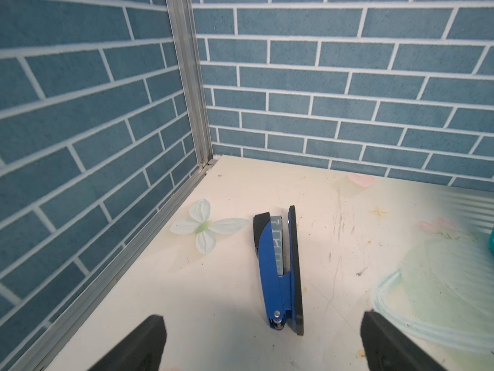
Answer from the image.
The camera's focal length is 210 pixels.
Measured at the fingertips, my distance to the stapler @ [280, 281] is 13.5 centimetres.
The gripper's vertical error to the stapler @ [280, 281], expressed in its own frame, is 8.8 centimetres down.
